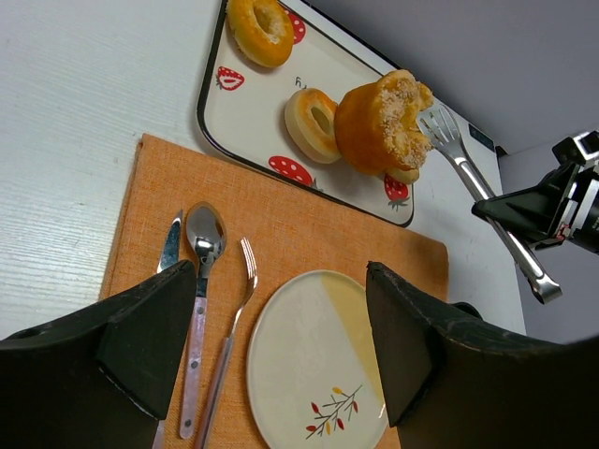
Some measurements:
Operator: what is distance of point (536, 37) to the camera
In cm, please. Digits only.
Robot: 61.1
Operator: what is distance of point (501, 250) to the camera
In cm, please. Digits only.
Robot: 74.4
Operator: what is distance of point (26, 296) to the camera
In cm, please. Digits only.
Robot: 26.8
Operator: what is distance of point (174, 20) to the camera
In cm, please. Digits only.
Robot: 40.9
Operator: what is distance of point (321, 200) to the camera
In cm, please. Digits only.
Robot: 45.2
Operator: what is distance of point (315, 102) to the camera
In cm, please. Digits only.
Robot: 45.7
